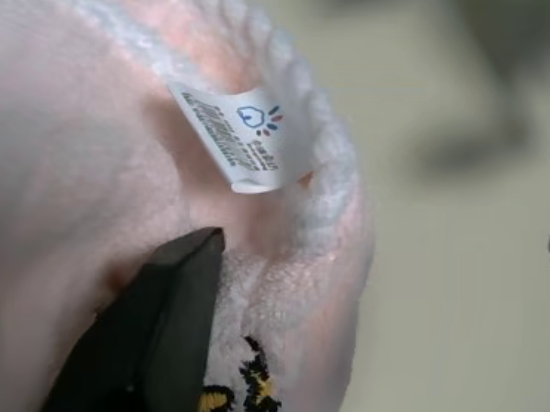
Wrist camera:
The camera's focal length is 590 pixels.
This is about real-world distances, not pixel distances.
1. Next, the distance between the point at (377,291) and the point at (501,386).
2.5 inches.
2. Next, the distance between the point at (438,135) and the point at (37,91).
6.7 inches.
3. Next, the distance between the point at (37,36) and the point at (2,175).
1.1 inches.
